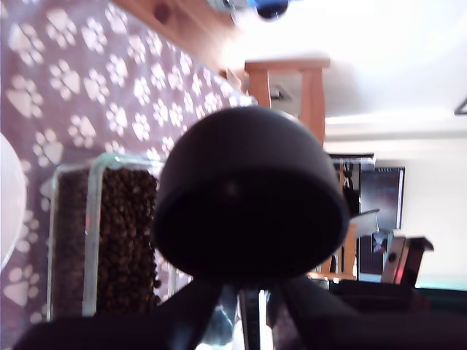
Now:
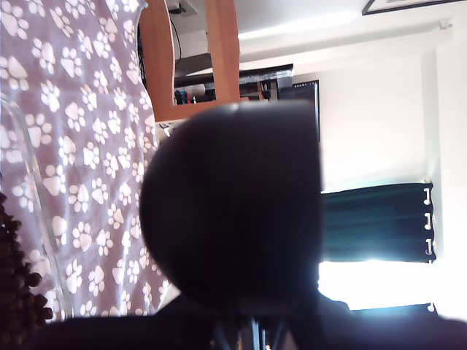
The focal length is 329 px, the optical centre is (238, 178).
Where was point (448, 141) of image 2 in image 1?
out of view
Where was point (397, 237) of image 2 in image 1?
out of view
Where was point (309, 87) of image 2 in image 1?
[393, 173]
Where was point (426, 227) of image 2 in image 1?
out of view
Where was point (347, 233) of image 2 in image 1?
hidden
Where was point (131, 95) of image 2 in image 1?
hidden
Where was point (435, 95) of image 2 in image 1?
out of view
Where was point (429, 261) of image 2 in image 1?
out of view
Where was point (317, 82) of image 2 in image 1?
[403, 169]
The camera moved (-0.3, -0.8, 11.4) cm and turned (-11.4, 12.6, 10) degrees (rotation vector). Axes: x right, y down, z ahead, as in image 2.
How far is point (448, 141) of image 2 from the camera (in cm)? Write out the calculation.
In image 1: out of view, so can't triangulate
Estimated depth ≈ 286.5 cm
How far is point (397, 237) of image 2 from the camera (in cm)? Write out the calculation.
In image 1: out of view, so can't triangulate
Estimated depth ≈ 335.7 cm
